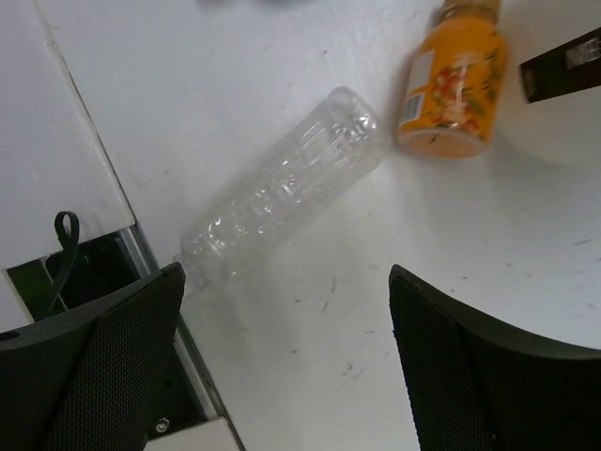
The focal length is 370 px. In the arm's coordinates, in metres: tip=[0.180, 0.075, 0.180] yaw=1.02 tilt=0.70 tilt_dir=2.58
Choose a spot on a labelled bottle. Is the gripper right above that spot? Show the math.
Labelled bottle: at (455, 79)
Where the gripper would land: (291, 212)
Error right in the image ≈ 0.109 m
Error up in the image ≈ 0.098 m
Image right, in the arm's axes = (cos(yaw), sin(yaw)) = (cos(1.02), sin(1.02)) = (0.523, 0.852)
Image up, in the arm's axes = (-sin(yaw), cos(yaw)) = (-0.852, 0.523)
Move = error right × image right + error up × image up = 0.109 × (0.523, 0.852) + 0.098 × (-0.852, 0.523) = (-0.026, 0.144) m
Target = tip + move = (0.180, 0.075) + (-0.026, 0.144) = (0.154, 0.219) m
Length of the move = √((-0.026)² + 0.144²) = 0.146 m
Lined up (within 0.02 m)? 0.146 ≥ 0.02, so no
